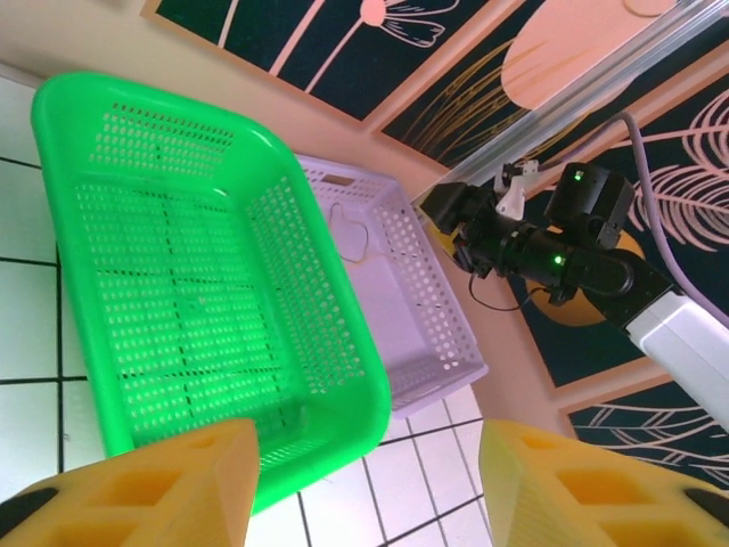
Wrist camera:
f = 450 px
Question: From where the camera sits, does the spot at column 129, row 334 lie nearer than the spot at column 162, row 72?
Answer: Yep

Question: Could you estimate how far the spot at column 623, row 237 is from the camera?
Answer: 68.0 cm

Question: Can you tell how far the spot at column 392, row 475 is from the camera?
Answer: 53.4 cm

Question: How far off is the spot at column 17, row 303 from whoever took this picture?
Answer: 34.4 cm

Question: How far does the spot at column 68, row 114 lie from the point of view of this shot?
Answer: 35.6 cm

Question: What depth does the camera see the spot at column 158, row 62 at?
Answer: 49.7 cm

